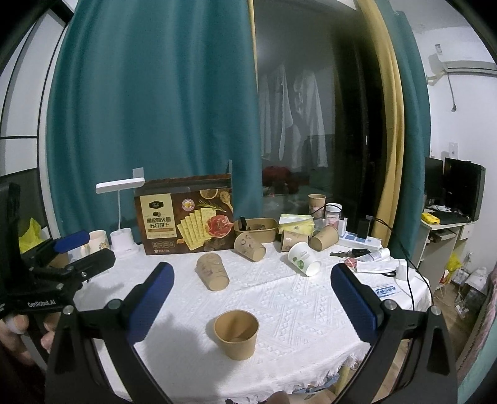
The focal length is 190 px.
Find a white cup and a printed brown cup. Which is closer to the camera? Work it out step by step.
White cup: at (301, 254), depth ~ 49.6 cm
Printed brown cup: at (247, 246), depth ~ 57.4 cm
Depths: 49.6 < 57.4
Closer to the camera: white cup
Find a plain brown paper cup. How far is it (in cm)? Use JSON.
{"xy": [235, 328], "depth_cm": 29.3}
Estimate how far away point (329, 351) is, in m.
0.252
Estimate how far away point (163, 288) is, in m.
0.093
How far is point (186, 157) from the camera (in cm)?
66.2
